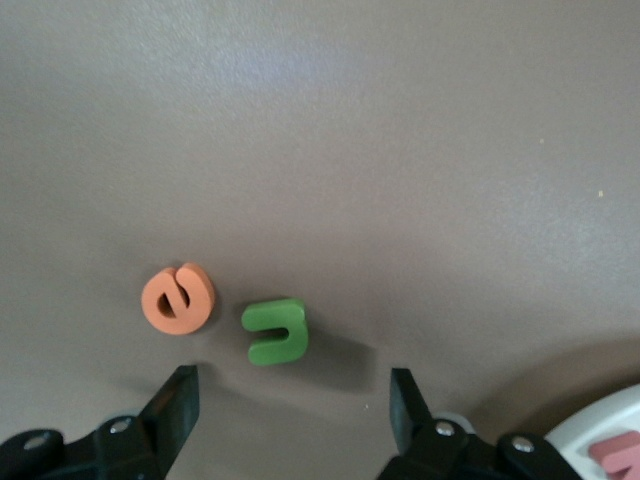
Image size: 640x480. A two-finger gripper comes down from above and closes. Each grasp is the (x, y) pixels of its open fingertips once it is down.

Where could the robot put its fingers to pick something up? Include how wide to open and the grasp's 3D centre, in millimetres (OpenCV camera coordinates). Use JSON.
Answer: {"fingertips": [[259, 282], [292, 372]], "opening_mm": 40, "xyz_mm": [-18, 35, 154]}

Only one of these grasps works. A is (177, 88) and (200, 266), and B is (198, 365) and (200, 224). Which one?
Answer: B

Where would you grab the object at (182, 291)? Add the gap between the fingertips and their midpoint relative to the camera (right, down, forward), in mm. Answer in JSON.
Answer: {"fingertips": [[134, 255], [227, 337]], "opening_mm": 47, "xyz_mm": [-55, 22, 150]}

